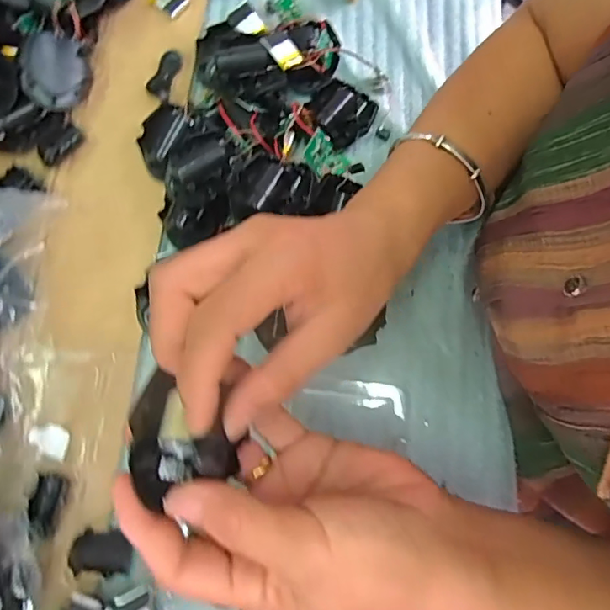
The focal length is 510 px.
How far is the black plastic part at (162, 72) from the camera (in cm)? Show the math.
Edges: (175, 50), (155, 98)
True size ≈ 4.3 cm
Size in the image = √((175 − 155)² + (98 − 50)²) = 52 px
Distance from the camera = focal length × true size ÷ size in the image = 510 × 4.3 ÷ 52 = 42.2 cm
